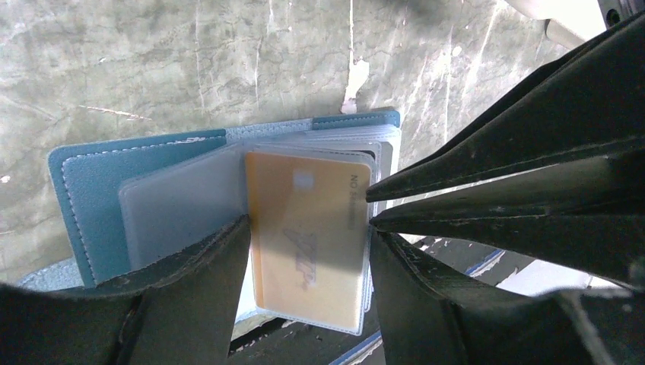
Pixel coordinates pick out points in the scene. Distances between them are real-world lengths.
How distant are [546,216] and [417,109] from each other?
13.9 cm

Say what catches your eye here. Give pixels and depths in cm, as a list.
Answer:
- slate-blue card holder [99,182]: 11.4 cm
- orange-gold card [309,227]: 13.8 cm

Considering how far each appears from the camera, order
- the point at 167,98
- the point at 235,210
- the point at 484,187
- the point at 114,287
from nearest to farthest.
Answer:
the point at 114,287 → the point at 484,187 → the point at 167,98 → the point at 235,210

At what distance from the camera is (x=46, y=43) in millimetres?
96

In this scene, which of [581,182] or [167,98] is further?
[167,98]

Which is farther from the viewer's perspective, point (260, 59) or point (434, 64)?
point (434, 64)

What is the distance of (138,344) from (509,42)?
0.903 feet

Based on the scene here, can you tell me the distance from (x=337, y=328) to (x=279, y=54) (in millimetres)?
125

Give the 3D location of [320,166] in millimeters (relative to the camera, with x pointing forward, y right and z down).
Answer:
(127, 0, -7)

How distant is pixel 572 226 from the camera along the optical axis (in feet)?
0.22

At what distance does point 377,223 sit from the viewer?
0.12m

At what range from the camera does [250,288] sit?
6.28 inches

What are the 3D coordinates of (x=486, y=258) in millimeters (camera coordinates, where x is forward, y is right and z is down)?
(333, 168, 75)

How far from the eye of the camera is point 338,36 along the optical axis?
0.498 ft

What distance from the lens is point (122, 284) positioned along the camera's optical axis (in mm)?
73

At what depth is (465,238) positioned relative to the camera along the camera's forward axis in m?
0.09

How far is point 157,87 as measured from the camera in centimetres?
11.7

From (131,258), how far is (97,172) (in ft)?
0.12
